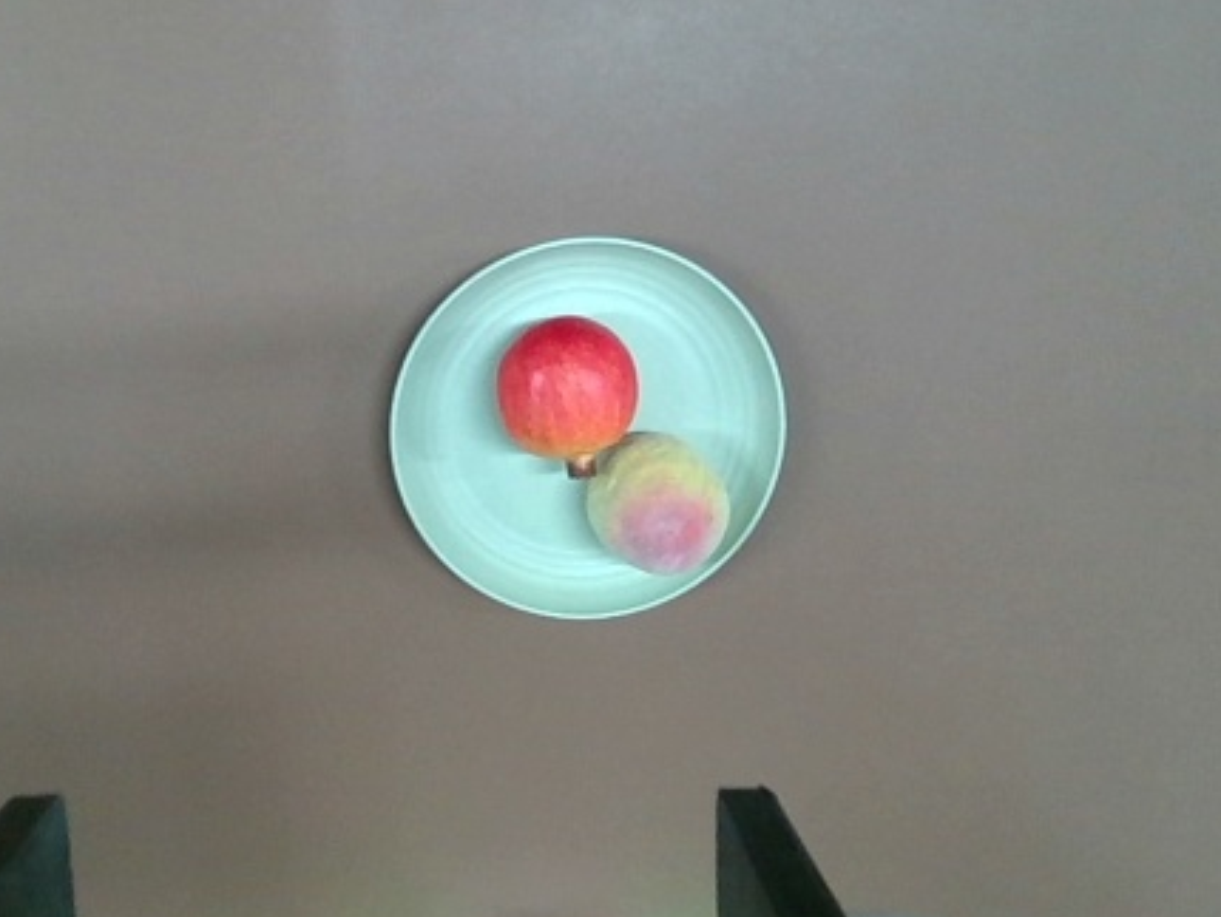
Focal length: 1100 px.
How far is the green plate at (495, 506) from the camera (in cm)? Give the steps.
True size ≈ 23.0 cm
Edges: (390, 428), (785, 428)
Size in pixels = 785 − 390 = 395 px
Depth = focal length × true size / size in pixels = 1100 × 23.0 / 395 = 64.1 cm
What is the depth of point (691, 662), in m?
0.688
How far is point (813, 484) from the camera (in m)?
0.661
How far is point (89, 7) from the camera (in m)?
0.597
